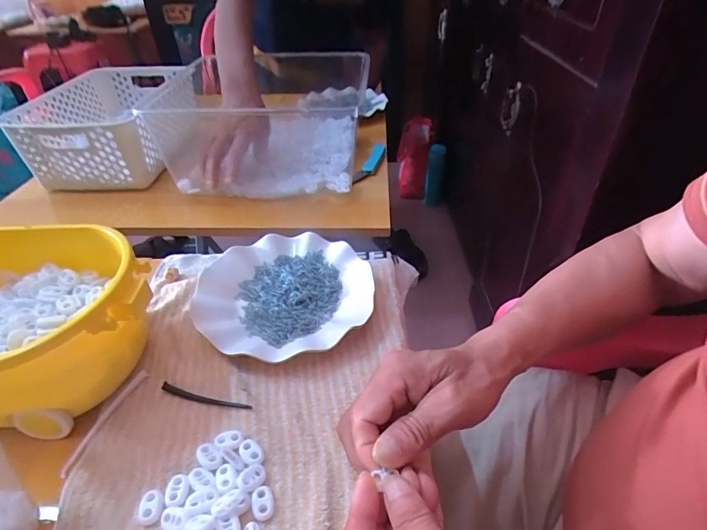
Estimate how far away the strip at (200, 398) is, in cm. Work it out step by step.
Edges: (162, 384), (251, 409)
Physical span ≈ 7.9 cm
Span in pixels = √((251 - 162)² + (409 - 384)²) = 92 px
Focal length ≈ 420 px
Distance from the camera = focal length · physical span / span in pixels = 420 · 7.9 / 92 = 36.1 cm
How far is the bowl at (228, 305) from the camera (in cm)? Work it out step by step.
Edges: (191, 298), (374, 298)
Physical span ≈ 19.5 cm
Span in pixels = 374 - 191 = 183 px
Distance from the camera = focal length · physical span / span in pixels = 420 · 19.5 / 183 = 44.8 cm
